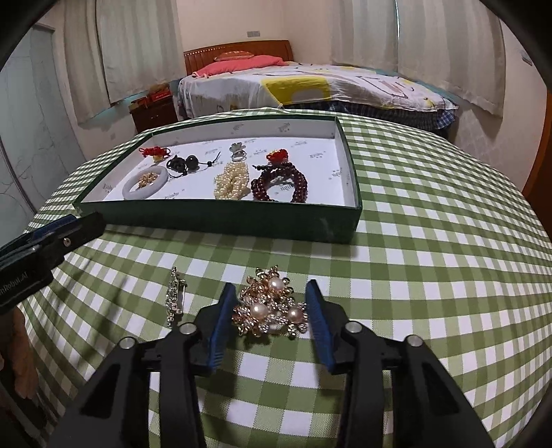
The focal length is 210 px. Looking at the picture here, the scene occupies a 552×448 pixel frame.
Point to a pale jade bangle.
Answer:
(146, 182)

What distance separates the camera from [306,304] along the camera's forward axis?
0.116 meters

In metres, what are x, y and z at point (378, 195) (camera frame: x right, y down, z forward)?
(0.110, -0.041, 0.188)

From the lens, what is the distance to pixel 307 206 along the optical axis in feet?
0.422

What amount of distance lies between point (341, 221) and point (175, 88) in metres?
2.547

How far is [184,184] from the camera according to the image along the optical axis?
0.230 metres

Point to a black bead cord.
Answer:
(185,164)

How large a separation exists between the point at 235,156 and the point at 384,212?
0.193 metres

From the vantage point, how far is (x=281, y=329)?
11.1 cm

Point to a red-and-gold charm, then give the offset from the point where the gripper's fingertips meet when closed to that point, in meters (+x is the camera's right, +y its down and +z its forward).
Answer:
[277, 156], offset (0.009, -0.129, 0.103)

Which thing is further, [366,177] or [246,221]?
[366,177]

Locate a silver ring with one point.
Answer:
(238, 152)

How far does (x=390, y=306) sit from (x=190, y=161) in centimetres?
26.1

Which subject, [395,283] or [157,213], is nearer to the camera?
[395,283]

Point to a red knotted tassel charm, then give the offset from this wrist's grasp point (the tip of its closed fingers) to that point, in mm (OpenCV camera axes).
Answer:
[154, 152], offset (-178, -167, 146)

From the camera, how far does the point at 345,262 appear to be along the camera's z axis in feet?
0.461

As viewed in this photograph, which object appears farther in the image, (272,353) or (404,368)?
(272,353)

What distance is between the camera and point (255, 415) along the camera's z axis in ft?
0.261

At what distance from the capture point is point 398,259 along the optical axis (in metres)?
0.136

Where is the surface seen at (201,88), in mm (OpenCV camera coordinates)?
(-411, -900, 1009)

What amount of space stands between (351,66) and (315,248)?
7.022 feet

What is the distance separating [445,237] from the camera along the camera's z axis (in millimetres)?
143

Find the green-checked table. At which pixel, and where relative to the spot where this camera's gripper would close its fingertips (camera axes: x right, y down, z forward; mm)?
(431, 276), offset (121, -7, -8)
